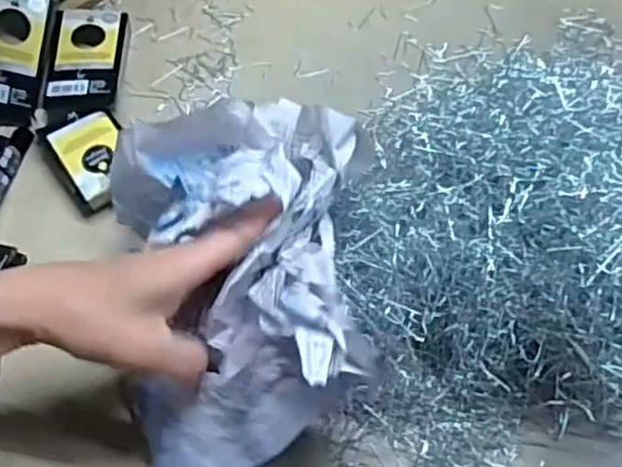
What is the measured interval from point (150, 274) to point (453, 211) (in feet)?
0.57

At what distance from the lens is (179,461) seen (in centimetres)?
36.7

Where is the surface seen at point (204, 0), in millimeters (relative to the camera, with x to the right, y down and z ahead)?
(-91, -197, 567)

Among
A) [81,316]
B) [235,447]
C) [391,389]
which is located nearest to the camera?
[81,316]

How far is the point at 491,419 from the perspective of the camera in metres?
0.40

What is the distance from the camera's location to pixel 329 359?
268 mm

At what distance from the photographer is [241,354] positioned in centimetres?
32.6

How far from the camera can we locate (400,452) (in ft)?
1.30

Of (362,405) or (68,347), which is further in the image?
(362,405)

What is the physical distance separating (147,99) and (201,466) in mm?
289

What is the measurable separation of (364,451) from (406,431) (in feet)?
0.09

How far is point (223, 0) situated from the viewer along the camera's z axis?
0.57m

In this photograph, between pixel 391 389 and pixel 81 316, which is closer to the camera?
pixel 81 316

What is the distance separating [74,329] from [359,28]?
1.170 feet

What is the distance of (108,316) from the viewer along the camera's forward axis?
0.31 meters

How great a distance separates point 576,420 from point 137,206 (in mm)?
305

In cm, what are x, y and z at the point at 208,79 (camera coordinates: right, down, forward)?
(-8.2, -12.2, 53.0)

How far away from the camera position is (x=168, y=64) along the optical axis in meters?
0.53

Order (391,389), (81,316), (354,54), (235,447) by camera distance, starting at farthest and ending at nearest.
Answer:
(354,54)
(391,389)
(235,447)
(81,316)

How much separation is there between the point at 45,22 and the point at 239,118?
8.84 inches

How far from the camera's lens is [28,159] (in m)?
0.50

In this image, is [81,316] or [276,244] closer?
[81,316]

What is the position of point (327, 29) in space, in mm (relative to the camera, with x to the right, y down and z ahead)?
(13, -168, 553)
